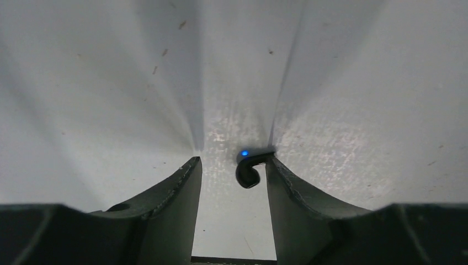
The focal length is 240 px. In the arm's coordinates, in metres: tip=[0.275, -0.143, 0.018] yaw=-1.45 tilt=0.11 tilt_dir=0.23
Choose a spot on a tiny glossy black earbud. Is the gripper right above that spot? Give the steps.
Tiny glossy black earbud: at (252, 157)
Spot straight below the gripper: (233, 153)
Error right in the image ~ 0.013 m
Error up in the image ~ -0.004 m
Image right, in the arm's axes = (cos(yaw), sin(yaw)) = (cos(-1.45), sin(-1.45)) = (0.121, -0.993)
Image up, in the arm's axes = (-sin(yaw), cos(yaw)) = (0.993, 0.121)
Move = error right * image right + error up * image up = 0.013 * (0.121, -0.993) + (-0.004) * (0.993, 0.121) = (-0.002, -0.013) m
Goal = tip + move = (0.275, -0.143) + (-0.002, -0.013) = (0.273, -0.156) m
Distance to move = sqrt((-0.002)**2 + (-0.013)**2) = 0.013 m
Lined up (within 0.02 m)? 0.013 < 0.02, so yes
